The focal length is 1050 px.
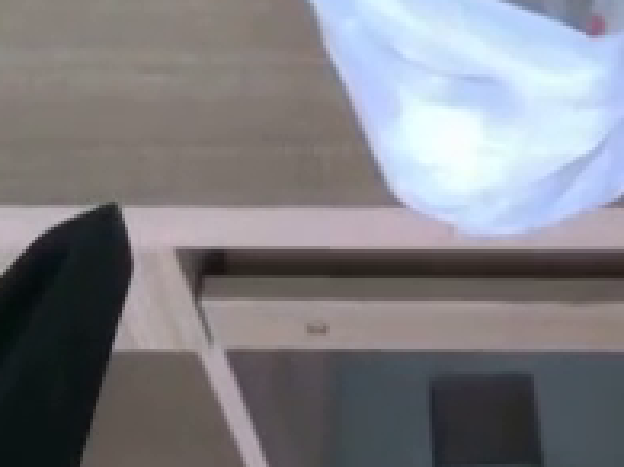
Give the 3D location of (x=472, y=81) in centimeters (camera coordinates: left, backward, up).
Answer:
(-5.1, -33.0, 4.8)

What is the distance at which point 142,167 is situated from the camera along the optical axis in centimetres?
43.5

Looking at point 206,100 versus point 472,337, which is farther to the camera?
point 472,337

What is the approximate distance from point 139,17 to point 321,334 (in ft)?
0.581

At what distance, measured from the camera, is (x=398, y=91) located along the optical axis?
350 millimetres

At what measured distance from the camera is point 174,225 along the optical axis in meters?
0.428

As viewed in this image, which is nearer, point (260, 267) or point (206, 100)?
point (206, 100)

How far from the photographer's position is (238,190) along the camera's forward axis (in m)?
0.423

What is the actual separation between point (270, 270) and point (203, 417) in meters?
0.529

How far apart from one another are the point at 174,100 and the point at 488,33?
17.5cm

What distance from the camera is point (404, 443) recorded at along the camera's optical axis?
3.611 ft

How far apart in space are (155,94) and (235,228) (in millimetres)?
75

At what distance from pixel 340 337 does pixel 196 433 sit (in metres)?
0.505

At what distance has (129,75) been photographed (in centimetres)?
46.6

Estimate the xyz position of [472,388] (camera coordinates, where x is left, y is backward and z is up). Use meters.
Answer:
(-0.175, -1.115, -0.169)

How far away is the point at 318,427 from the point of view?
0.997 m

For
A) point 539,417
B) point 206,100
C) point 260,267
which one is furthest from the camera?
point 539,417

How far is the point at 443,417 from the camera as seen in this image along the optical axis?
1.100 metres

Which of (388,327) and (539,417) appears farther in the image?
(539,417)

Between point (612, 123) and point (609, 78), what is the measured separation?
0.076 feet

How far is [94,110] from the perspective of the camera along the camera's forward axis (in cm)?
45.6

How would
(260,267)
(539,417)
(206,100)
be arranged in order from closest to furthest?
(206,100)
(260,267)
(539,417)

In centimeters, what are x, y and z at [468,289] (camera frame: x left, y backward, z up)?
(-7.6, -49.7, -2.8)
